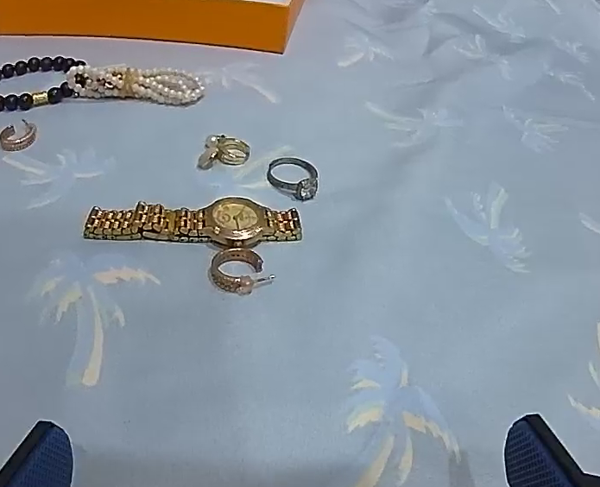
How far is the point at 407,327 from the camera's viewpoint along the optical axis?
0.554 feet

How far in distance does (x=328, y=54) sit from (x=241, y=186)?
14.9 centimetres

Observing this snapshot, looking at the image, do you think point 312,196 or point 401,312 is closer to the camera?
point 401,312

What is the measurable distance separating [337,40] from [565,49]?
0.755 feet

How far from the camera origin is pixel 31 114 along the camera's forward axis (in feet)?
0.785

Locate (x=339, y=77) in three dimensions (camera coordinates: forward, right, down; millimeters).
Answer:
(298, 23, -96)

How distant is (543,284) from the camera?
0.192 meters

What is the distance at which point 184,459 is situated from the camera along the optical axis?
0.418ft

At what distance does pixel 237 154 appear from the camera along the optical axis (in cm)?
22.5

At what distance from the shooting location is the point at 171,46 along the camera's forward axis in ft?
1.011

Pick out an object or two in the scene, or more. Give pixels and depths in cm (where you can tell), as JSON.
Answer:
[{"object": "gold hoop earring", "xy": [236, 271]}, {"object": "pearl bracelet", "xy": [149, 86]}, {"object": "pale blue palm-print sheet", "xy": [460, 180], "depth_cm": 23.2}, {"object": "silver ring", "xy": [294, 178]}, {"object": "gold watch", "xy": [200, 220], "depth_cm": 18.9}, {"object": "black bead bracelet", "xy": [21, 86]}]

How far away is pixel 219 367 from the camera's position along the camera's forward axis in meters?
0.150

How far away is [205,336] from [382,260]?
0.231 feet

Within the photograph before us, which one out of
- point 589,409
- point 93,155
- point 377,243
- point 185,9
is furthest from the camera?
point 185,9

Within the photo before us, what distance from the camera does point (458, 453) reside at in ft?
0.452

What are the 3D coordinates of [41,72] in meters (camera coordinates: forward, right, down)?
(0.274, -0.149, -0.102)

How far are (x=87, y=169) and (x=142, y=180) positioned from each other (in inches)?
1.02

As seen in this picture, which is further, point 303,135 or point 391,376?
point 303,135
